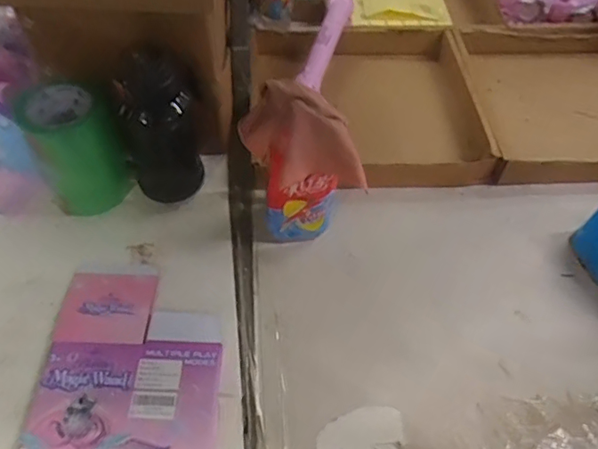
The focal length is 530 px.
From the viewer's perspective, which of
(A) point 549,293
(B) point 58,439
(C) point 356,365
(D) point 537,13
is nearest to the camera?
(B) point 58,439

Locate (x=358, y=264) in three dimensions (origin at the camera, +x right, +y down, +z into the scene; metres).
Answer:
(0.084, 0.056, 0.746)

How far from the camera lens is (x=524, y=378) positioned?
64.9cm

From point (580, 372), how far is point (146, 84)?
2.114 ft

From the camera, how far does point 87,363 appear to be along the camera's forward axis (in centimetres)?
62.1

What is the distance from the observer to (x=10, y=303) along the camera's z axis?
2.227 feet

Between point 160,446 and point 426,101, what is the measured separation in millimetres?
764

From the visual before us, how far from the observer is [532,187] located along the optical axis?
2.747ft

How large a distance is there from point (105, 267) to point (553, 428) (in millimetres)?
591

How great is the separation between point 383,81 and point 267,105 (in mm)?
512

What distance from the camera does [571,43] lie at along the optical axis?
1.033 meters

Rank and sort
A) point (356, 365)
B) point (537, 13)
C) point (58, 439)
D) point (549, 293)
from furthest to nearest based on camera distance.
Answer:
1. point (537, 13)
2. point (549, 293)
3. point (356, 365)
4. point (58, 439)

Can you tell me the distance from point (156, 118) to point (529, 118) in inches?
25.97

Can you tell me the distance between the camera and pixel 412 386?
635 millimetres

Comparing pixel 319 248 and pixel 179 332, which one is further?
pixel 319 248

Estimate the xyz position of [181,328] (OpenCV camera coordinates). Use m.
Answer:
(-0.148, 0.130, 0.662)

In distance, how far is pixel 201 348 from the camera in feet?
2.097

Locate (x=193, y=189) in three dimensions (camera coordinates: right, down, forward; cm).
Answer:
(-15.4, -5.1, 77.4)

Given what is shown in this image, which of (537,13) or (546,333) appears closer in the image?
(546,333)

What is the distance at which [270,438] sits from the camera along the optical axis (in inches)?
23.15

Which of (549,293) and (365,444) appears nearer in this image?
(365,444)

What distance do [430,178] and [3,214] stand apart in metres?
0.644

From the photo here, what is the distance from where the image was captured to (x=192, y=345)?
64.2cm
